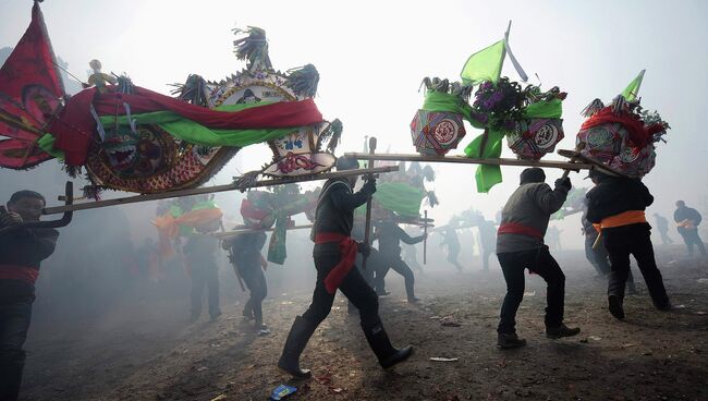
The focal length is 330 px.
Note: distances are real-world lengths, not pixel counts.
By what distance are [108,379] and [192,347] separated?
4.79 ft

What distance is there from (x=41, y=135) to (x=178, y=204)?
7.72m

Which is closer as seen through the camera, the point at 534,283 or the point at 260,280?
the point at 260,280

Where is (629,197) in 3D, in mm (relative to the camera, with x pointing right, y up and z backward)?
(3810, 38, -4609)

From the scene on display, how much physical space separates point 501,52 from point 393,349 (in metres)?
3.85

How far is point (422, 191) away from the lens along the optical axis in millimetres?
10695

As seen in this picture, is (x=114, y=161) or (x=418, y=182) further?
(x=418, y=182)

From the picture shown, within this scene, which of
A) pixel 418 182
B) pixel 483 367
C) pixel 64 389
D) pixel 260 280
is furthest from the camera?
pixel 418 182

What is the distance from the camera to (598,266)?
28.8 ft

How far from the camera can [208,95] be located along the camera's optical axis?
395 centimetres

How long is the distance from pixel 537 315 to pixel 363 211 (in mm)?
4677

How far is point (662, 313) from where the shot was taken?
4.50 metres

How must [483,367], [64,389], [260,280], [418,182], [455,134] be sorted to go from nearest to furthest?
1. [483,367]
2. [455,134]
3. [64,389]
4. [260,280]
5. [418,182]

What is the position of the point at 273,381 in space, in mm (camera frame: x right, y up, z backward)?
(-908, -2057, -3773)

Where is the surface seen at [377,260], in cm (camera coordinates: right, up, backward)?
(60, -154, -847)

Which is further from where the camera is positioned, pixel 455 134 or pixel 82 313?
pixel 82 313

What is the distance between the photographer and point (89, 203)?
3.96 metres

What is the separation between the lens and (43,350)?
7.80 meters

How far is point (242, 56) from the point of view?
3.98 m

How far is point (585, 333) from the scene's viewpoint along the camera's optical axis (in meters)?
4.06

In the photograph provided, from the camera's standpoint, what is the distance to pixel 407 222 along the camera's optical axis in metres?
10.2

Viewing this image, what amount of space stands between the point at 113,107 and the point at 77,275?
13514 millimetres

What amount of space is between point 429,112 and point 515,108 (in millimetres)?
1106
